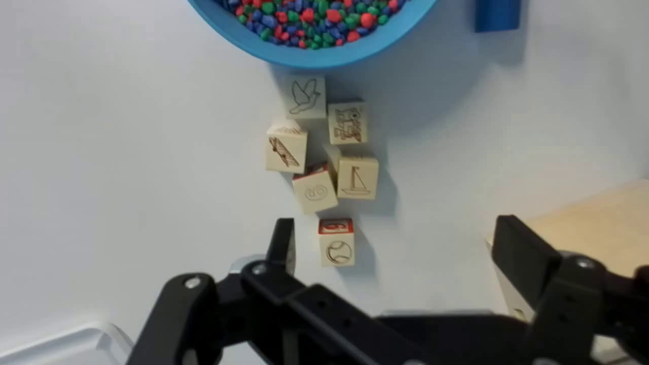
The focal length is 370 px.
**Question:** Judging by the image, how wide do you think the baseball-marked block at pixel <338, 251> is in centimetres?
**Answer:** 2.9 cm

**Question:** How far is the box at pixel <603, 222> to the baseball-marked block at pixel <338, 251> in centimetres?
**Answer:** 23.0 cm

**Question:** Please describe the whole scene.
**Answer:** Several small wooden blocks bearing printed pictures rest on a white surface, with a blue bowl of red, green and blue pieces at the top. A black gripper extends into view from the bottom. A blue object is partly visible at the upper right, and a light tan object lies at the right edge.

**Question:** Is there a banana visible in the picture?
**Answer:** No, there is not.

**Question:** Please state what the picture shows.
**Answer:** The picture shows small wooden blocks with printed designs on a white surface, near a blue bowl of colourful pieces and in front of a black gripper.

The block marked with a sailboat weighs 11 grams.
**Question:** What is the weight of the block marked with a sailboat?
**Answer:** 11 grams

